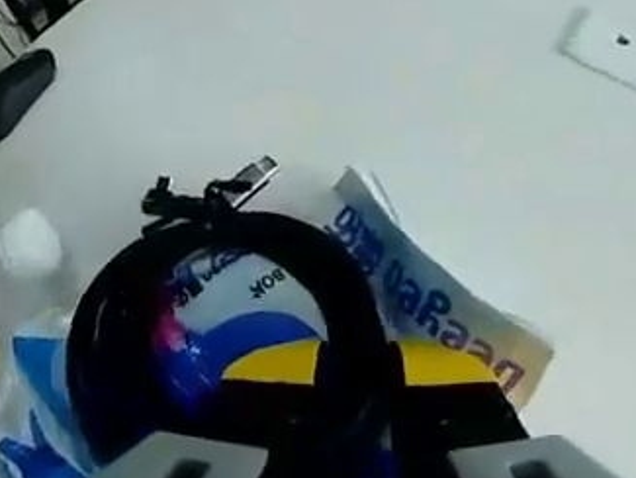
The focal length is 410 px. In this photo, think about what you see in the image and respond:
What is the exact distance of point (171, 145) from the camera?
0.20m

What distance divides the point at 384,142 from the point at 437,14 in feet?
0.33

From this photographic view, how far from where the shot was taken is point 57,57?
292mm

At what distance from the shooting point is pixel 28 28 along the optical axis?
1118 mm

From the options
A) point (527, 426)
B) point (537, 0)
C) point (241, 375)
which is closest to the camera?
point (241, 375)

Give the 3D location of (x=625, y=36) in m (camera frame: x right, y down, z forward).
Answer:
(0.183, -0.111, 0.171)

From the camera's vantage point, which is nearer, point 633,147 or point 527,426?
point 527,426

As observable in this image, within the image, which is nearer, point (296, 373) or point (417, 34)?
point (296, 373)

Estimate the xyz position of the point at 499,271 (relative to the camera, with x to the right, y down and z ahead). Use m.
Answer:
(0.065, 0.014, 0.139)

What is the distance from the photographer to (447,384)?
87 mm

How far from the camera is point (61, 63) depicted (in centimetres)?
28.4

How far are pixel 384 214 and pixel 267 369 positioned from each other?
6.6cm

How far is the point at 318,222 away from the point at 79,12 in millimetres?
378

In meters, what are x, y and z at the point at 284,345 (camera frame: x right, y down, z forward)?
(-0.009, 0.028, 0.105)

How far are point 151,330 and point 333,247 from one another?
7.0 cm

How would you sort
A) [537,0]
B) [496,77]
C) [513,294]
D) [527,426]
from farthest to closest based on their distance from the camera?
[537,0] > [496,77] > [513,294] > [527,426]

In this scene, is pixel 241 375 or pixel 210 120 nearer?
pixel 241 375

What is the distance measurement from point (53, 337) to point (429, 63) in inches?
8.27

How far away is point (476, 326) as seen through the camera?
10.7 centimetres

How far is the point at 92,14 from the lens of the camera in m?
0.32

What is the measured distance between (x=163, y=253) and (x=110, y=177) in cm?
8.4

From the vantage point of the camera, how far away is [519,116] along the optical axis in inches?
6.50

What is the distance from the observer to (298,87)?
0.663 ft
